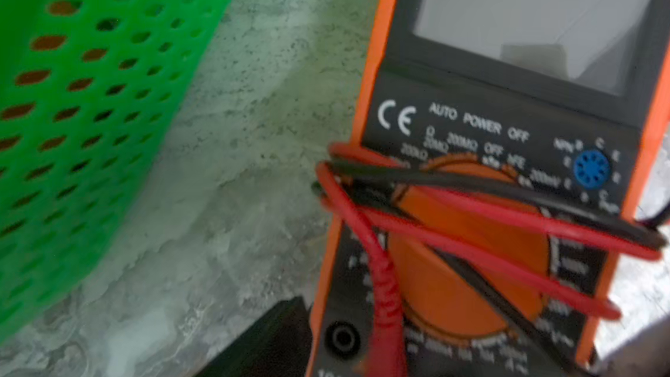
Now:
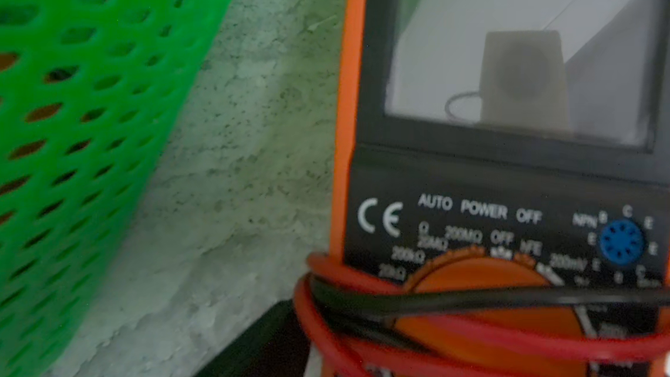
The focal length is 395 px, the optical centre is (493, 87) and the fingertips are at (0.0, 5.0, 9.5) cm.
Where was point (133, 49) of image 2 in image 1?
out of view
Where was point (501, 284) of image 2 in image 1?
[488, 177]
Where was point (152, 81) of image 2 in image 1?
[186, 19]
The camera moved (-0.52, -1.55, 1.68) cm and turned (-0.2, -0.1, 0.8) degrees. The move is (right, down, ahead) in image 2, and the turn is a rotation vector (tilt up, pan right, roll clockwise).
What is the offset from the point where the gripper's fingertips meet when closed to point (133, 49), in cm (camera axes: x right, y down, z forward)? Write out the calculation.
In image 1: out of view, so can't triangulate
Estimated depth ≈ 9.1 cm
Right of the camera = (x - centre x) * depth / focal length = (133 - 493) * 9.1 / 395 = -8.3 cm
Down from the camera = (y - centre y) * depth / focal length = (49 - 87) * 9.1 / 395 = -0.9 cm
Offset = (right, down, depth) - fingertips = (-8.3, -0.9, 9.1) - (0.0, 5.0, 9.5) = (-8.3, -5.9, -0.4) cm
If I closed now, would that point be between the fingertips? no
